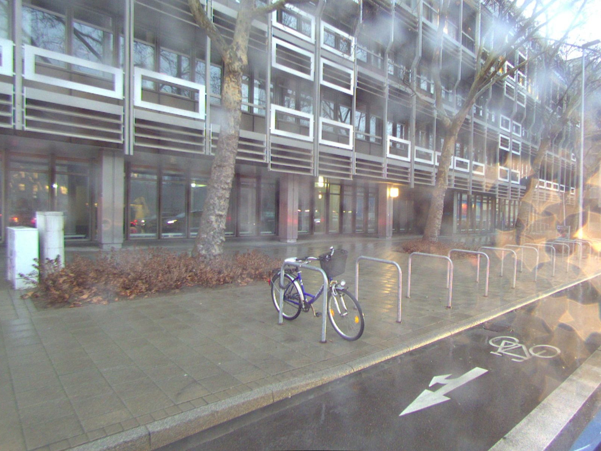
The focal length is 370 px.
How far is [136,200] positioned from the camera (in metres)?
32.0

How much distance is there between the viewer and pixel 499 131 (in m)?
28.8

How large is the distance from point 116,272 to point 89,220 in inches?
332

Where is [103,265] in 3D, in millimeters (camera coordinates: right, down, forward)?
(-3137, 605, 6111)

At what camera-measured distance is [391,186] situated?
72.2 ft

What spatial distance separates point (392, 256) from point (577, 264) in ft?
21.3

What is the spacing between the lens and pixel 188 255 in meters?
8.00

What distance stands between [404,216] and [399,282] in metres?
22.4

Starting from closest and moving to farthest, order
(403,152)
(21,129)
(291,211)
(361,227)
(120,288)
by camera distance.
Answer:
(120,288) → (21,129) → (291,211) → (403,152) → (361,227)

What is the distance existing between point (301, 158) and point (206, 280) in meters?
9.13

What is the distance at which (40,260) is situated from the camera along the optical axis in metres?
6.29

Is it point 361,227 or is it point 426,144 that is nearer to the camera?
point 426,144

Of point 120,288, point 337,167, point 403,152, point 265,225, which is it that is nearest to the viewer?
point 120,288

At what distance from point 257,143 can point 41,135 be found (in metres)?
6.54

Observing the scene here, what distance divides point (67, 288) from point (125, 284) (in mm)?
1033

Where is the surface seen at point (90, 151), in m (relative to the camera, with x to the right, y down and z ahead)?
(-6.99, -2.39, 12.72)

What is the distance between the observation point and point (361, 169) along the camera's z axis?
63.9 ft

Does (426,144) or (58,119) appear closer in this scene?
(58,119)

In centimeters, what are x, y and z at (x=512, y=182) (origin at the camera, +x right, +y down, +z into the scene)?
(1777, -347, 3046)

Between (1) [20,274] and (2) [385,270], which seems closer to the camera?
(1) [20,274]

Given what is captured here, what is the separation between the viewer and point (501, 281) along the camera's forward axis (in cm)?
881

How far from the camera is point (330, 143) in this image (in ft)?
54.3

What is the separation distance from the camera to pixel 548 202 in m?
41.1
